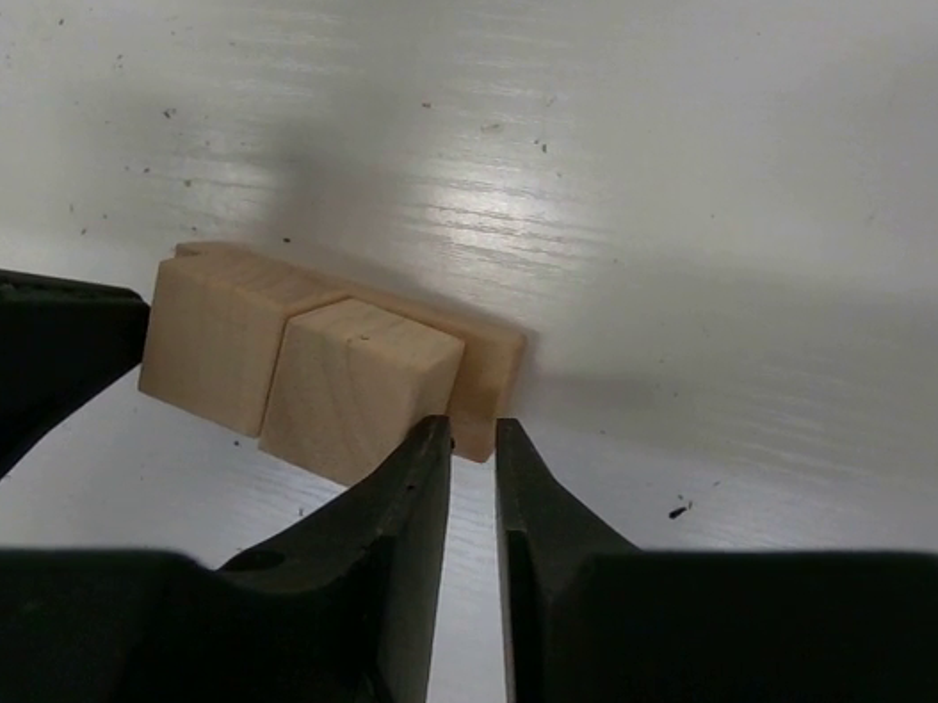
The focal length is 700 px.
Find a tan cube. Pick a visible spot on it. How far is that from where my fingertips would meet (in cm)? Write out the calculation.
Where the fingertips would meet: pixel (470, 433), depth ≈ 14.9 cm
Tan cube: pixel (365, 371), depth ≈ 13.4 cm
Ahead = object depth − fingertip depth = 13.4 − 14.9 = -1.5 cm
Right of the fingertips ≈ -1.9 cm
Down from the fingertips ≈ -1.4 cm
Distance = √(ahead² + right² + down²) = √((-1.5)² + (-1.9)² + (-1.4)²) = 2.8 cm
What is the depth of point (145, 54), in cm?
17.9
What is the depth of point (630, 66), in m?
0.152
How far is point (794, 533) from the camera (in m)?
0.164
